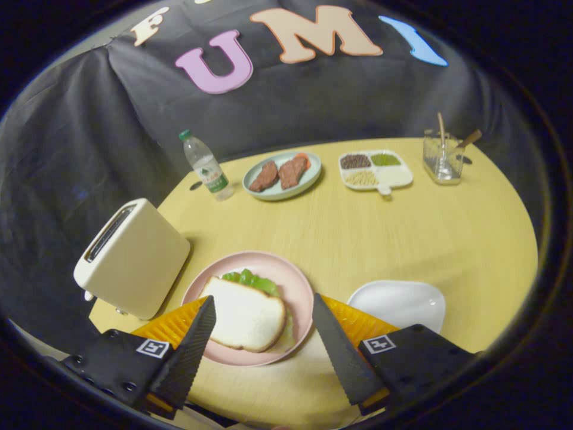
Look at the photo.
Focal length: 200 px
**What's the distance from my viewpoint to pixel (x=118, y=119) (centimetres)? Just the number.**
54

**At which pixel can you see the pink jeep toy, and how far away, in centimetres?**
not visible

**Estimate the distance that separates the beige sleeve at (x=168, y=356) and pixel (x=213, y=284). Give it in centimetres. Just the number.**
not in frame

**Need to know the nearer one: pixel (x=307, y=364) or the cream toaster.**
pixel (x=307, y=364)

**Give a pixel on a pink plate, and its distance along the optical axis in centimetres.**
(x=291, y=280), 27 centimetres

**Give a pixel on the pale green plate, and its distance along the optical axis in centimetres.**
(x=285, y=193), 42 centimetres

